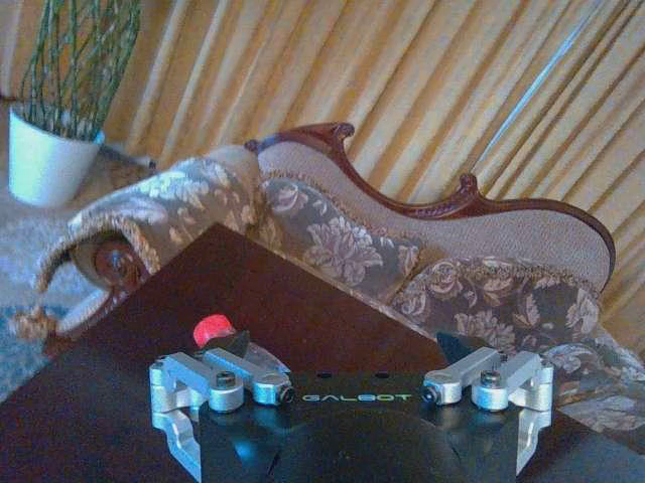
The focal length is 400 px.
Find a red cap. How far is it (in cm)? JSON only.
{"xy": [216, 326], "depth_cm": 34.2}
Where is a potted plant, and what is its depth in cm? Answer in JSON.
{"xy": [86, 39], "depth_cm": 144.7}
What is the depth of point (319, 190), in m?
1.50
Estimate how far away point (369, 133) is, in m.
2.12
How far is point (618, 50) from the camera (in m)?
1.88
